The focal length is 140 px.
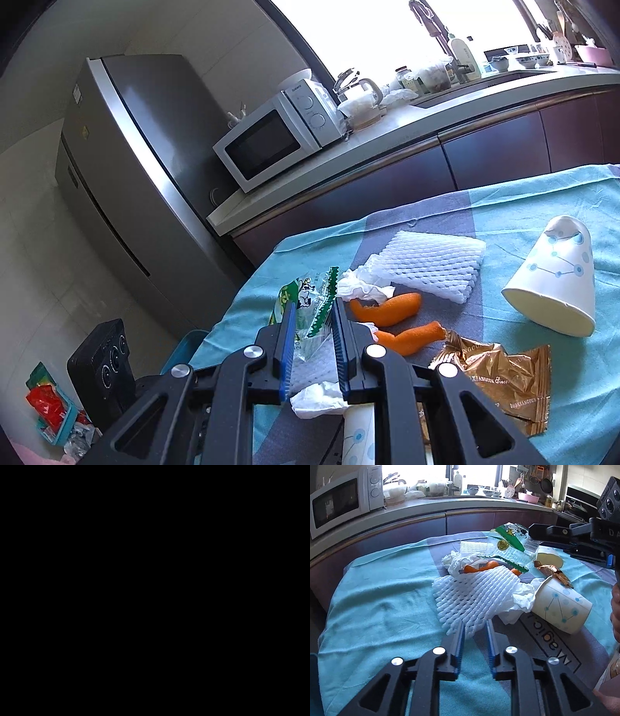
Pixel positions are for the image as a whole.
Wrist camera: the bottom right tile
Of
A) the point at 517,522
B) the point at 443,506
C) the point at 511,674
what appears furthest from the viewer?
the point at 517,522

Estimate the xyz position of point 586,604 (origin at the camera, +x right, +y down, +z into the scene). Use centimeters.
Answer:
(15.2, 1.9, 12.5)

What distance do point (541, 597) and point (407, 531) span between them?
540 millimetres

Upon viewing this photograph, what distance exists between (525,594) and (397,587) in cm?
18.9

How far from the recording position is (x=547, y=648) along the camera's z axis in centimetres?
13.6

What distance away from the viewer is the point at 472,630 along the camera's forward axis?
15.1cm

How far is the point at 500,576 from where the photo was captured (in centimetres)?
18.4

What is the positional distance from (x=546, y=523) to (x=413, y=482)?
56.46 inches

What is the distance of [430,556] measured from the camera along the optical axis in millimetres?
287

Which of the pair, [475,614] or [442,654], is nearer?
[442,654]

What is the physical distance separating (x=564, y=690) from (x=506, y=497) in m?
1.66

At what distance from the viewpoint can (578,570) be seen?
28.2 cm

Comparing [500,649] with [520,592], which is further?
[520,592]

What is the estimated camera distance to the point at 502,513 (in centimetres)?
77.0

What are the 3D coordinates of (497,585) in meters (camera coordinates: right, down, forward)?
(0.041, -0.006, 0.173)

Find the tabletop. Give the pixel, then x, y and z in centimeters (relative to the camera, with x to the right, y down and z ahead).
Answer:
(383, 605), at (-12.1, 2.3, 17.9)

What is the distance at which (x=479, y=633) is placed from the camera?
15.6 centimetres

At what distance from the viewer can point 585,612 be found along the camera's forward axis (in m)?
0.12
